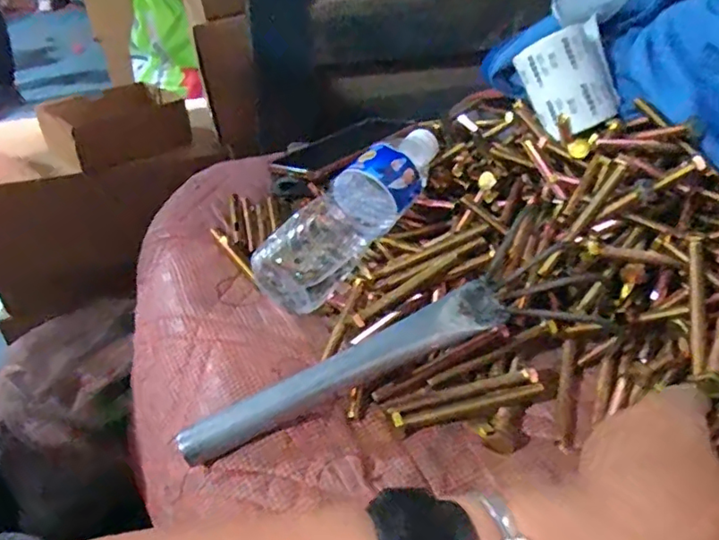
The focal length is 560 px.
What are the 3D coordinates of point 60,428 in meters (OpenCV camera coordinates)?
(-0.373, 0.198, 0.701)

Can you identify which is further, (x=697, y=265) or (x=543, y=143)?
(x=543, y=143)

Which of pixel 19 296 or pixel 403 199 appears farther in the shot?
pixel 19 296

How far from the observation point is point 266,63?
28.76 inches

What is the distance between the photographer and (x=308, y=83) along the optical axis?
752 mm

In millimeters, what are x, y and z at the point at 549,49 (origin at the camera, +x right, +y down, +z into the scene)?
(160, -186, 474)

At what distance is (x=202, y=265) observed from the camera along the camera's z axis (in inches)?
18.40

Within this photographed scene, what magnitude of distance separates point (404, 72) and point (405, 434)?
55.1 centimetres

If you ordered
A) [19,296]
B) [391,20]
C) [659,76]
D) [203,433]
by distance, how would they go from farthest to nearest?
[19,296] → [391,20] → [659,76] → [203,433]

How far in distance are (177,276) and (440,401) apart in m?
0.237

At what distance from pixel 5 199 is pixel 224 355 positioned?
0.559m

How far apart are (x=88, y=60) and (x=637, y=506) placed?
8.154ft

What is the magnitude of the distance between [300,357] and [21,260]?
0.614 metres

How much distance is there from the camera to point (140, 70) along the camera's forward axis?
163.7cm

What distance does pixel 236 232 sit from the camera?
50.6cm

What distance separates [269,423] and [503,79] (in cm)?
45.4

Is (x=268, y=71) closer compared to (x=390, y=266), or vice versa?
(x=390, y=266)

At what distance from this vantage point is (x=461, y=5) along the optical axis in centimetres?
71.8

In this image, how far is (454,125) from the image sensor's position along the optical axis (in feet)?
2.008

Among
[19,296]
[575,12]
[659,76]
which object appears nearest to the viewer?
[659,76]

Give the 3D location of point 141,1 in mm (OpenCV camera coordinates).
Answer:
(-584, -721, 1506)

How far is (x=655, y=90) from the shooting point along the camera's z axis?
462 millimetres

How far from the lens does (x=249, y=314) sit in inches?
17.11
